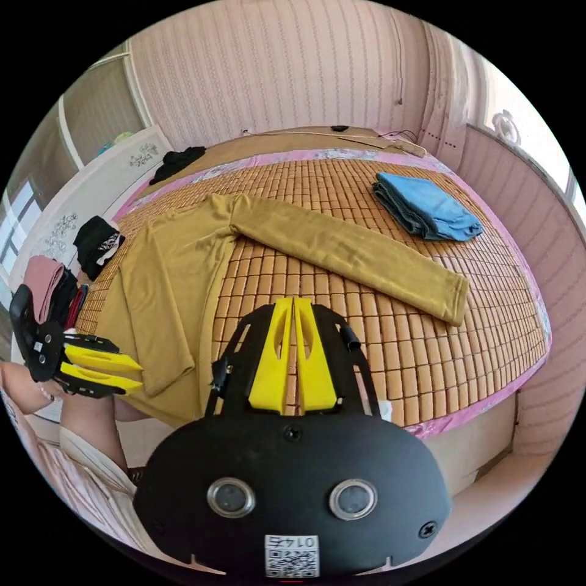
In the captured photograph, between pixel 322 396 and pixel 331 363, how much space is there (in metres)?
0.02

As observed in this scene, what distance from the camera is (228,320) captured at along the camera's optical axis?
27.6 centimetres

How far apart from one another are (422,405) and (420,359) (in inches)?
2.76

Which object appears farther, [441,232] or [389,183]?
[389,183]

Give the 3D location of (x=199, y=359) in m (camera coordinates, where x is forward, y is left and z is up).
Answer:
(0.238, 0.150, -0.095)

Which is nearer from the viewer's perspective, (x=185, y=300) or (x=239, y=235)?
(x=185, y=300)

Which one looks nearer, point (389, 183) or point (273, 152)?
point (389, 183)

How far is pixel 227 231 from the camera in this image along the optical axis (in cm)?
36.3

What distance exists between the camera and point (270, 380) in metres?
0.07

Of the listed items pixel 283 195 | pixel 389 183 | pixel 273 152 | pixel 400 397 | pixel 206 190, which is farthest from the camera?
pixel 273 152

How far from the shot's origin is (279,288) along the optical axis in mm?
293

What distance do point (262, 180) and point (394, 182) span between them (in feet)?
1.44

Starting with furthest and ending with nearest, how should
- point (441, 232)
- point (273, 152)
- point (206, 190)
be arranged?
point (273, 152)
point (206, 190)
point (441, 232)

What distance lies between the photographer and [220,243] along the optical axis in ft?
1.18

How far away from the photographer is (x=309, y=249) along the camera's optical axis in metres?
0.32

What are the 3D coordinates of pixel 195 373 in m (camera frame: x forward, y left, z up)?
(0.232, 0.158, -0.119)

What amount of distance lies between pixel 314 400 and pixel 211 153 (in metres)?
1.72

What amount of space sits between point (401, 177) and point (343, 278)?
1.417 feet

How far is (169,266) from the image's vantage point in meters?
0.36

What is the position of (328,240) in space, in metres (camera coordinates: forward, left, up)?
(0.324, -0.066, 0.115)

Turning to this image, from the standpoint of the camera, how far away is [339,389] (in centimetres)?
6.2

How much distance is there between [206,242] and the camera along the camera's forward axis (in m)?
0.38

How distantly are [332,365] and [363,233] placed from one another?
328 millimetres
